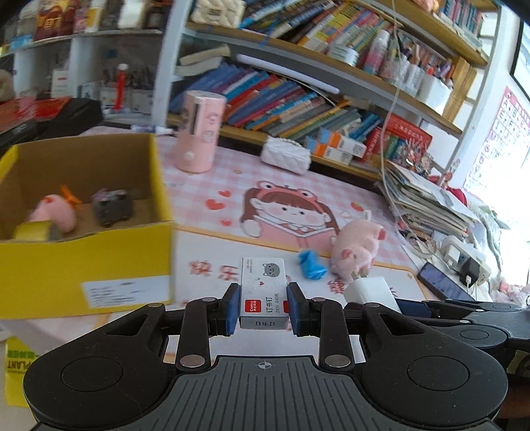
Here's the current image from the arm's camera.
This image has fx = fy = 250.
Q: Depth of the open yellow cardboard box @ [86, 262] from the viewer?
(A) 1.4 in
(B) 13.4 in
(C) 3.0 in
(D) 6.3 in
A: (D) 6.3 in
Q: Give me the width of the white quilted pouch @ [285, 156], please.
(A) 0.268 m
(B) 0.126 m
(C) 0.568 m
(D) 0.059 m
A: (B) 0.126 m
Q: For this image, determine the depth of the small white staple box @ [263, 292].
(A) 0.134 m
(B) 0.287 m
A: (A) 0.134 m
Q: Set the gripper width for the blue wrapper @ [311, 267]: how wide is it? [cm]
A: 3.1 cm.
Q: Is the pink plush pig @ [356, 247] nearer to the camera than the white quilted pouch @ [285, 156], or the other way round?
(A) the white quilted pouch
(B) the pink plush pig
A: (B) the pink plush pig
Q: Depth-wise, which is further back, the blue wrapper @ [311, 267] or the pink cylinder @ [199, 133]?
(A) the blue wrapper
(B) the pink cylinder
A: (B) the pink cylinder
